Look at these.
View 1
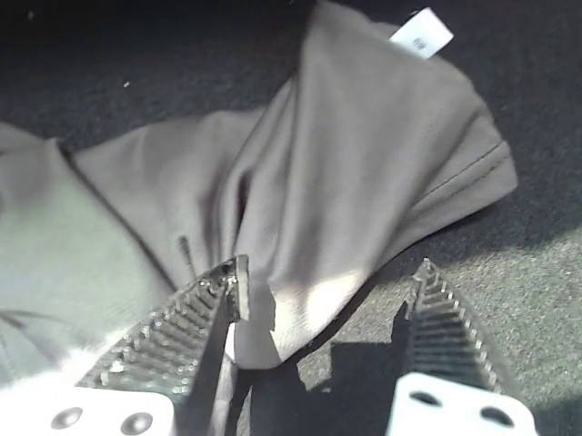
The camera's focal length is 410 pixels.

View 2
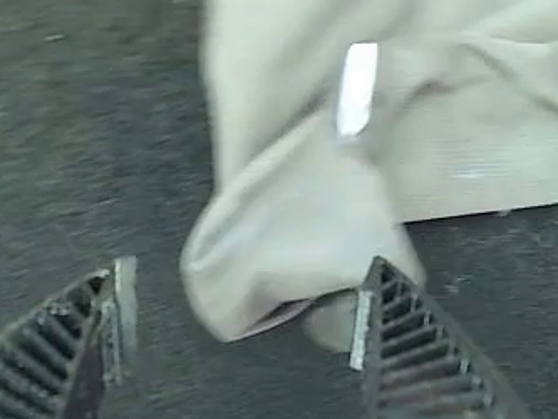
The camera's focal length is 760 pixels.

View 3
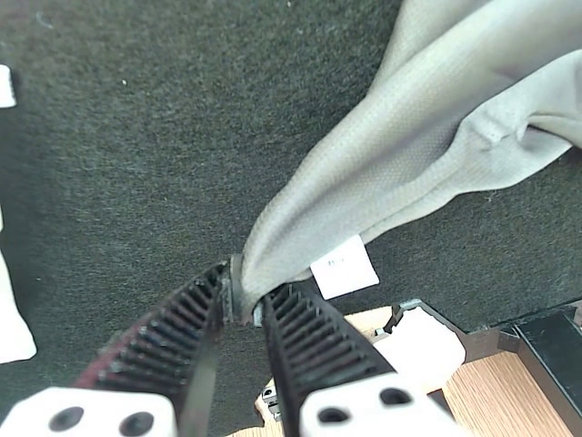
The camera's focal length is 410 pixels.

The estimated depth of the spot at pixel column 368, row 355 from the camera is 3.5 inches.
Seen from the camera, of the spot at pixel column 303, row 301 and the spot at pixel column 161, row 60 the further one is the spot at pixel column 161, row 60.
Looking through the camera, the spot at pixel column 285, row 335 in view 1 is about 5.8 inches away.
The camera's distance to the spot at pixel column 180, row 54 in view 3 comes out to 5.7 inches.
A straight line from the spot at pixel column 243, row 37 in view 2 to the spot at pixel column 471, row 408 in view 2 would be 4.3 inches long.
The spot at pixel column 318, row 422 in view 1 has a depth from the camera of 6.8 inches.
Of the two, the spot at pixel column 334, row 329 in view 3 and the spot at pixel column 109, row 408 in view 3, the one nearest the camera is the spot at pixel column 109, row 408 in view 3.
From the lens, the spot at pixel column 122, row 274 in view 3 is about 7.9 inches away.
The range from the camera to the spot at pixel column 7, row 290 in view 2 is 8.3 inches.
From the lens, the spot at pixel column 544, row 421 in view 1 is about 6.8 inches away.
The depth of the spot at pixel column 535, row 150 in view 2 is 7.8 inches.
